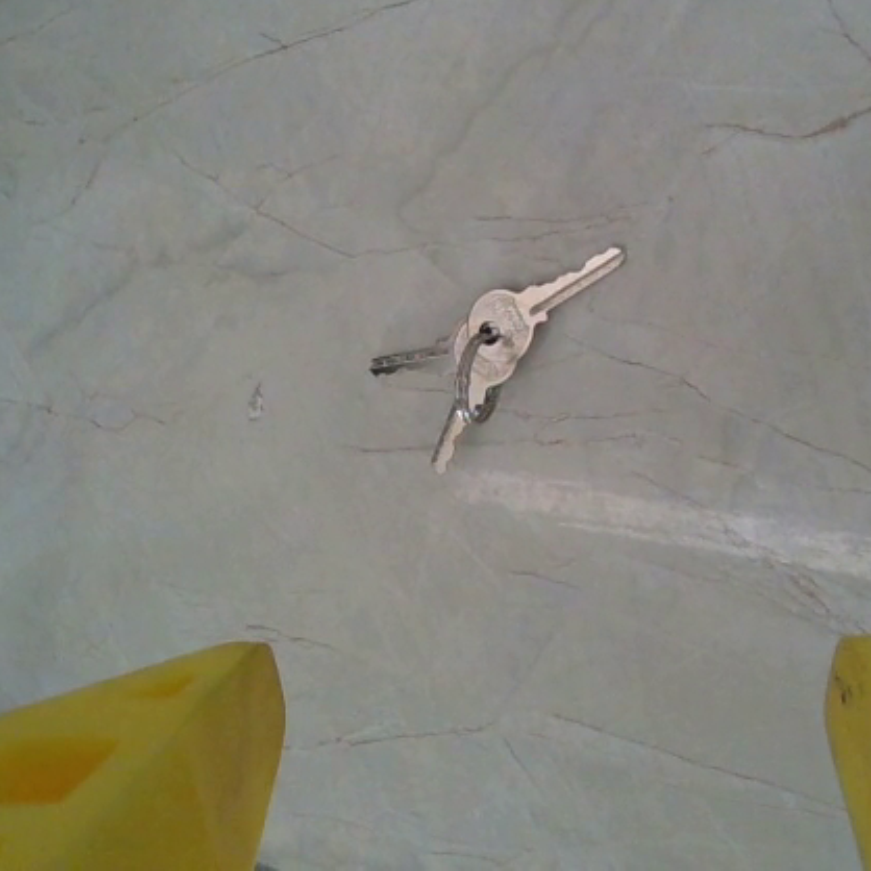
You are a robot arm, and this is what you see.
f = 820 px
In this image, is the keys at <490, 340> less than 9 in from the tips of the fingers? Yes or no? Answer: yes
